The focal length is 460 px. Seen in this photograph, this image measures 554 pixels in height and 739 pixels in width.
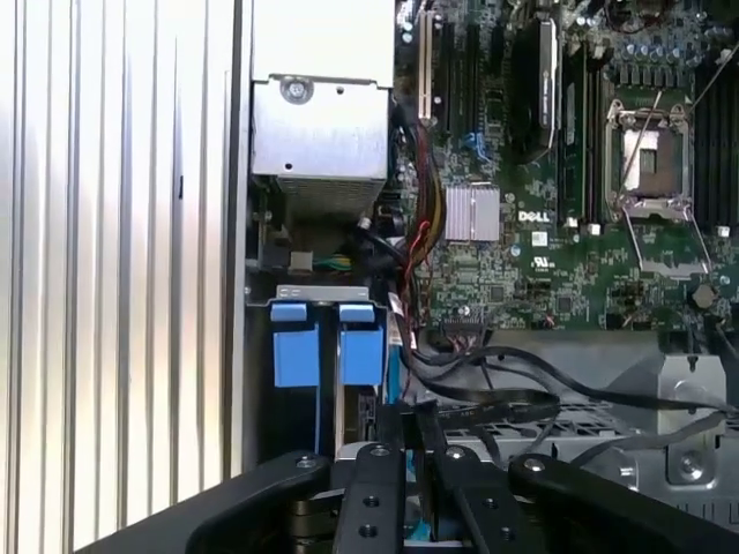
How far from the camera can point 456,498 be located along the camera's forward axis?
3.40 inches

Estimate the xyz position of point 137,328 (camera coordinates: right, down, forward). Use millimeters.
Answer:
(-175, 34, 346)

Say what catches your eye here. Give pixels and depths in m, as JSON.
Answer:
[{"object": "green motherboard", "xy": [520, 271], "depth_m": 0.372}]

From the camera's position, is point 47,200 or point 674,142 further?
point 674,142

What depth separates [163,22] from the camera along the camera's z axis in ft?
1.167

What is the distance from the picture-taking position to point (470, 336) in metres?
0.362

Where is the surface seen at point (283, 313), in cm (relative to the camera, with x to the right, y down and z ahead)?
(-3.9, 1.4, 21.1)

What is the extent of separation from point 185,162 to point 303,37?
0.188 metres

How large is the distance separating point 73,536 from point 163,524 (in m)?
0.350

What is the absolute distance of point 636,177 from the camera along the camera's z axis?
0.382 m

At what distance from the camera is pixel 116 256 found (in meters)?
0.345

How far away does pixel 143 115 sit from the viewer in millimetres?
352

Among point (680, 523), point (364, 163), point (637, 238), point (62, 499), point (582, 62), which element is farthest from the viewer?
point (637, 238)

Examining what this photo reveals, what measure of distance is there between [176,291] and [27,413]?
13.8 cm

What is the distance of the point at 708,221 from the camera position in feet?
1.258

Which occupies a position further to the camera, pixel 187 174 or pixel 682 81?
pixel 682 81

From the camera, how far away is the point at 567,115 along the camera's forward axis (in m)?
0.361

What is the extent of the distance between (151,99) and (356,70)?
0.222 metres
